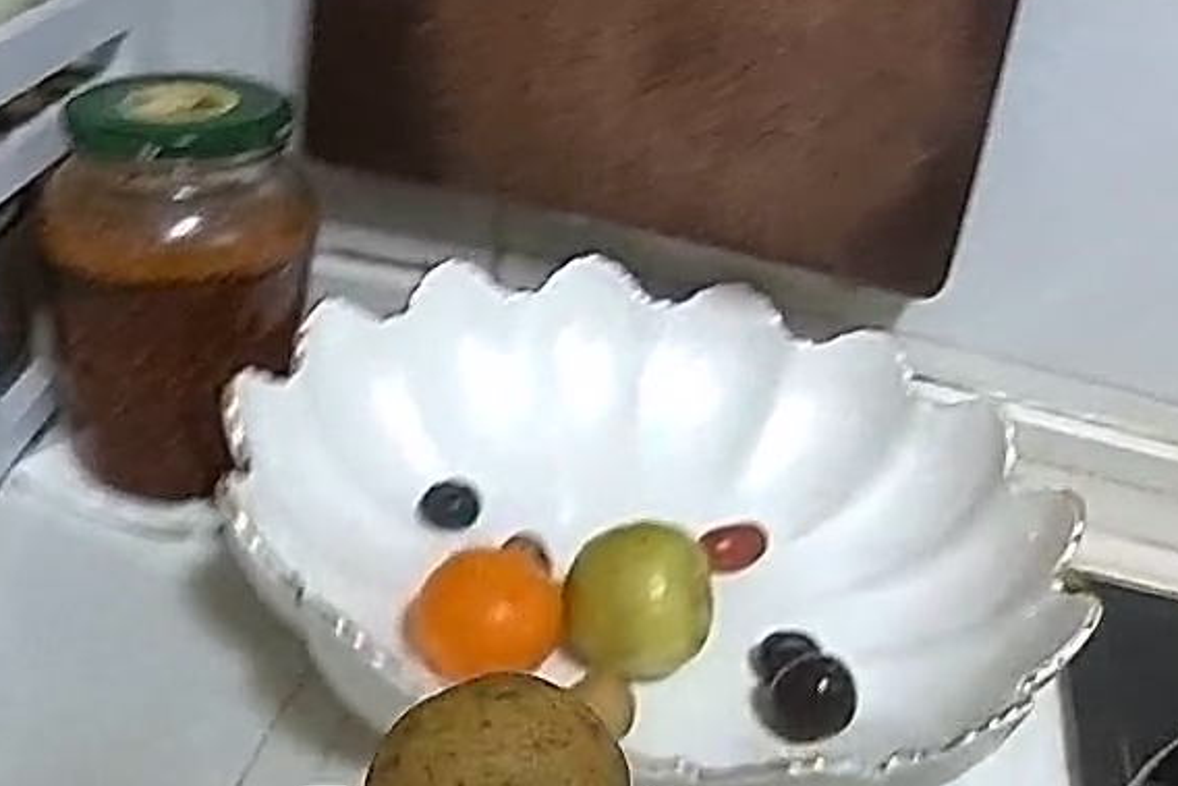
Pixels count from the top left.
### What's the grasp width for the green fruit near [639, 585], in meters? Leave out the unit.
0.044

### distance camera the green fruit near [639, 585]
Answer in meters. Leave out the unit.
0.379

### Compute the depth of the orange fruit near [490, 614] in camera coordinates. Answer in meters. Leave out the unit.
0.376

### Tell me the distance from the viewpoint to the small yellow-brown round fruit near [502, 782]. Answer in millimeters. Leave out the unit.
109

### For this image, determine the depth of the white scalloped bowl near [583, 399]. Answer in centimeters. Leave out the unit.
50.9

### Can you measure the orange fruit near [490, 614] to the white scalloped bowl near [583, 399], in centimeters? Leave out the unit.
15.7

